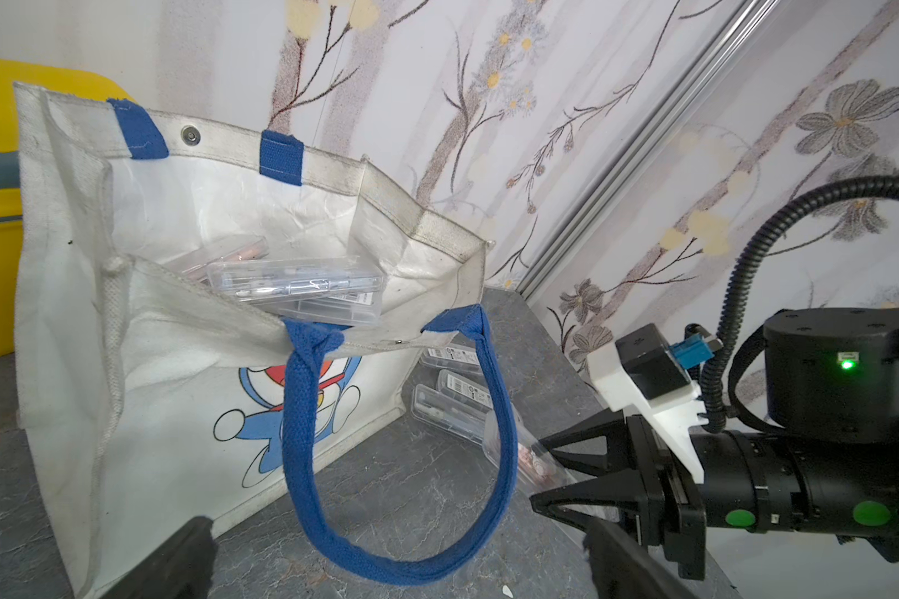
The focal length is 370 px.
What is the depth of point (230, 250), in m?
0.334
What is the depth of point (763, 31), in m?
0.587
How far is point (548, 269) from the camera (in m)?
0.865
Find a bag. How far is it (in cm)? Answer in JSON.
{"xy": [168, 401], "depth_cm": 20.0}
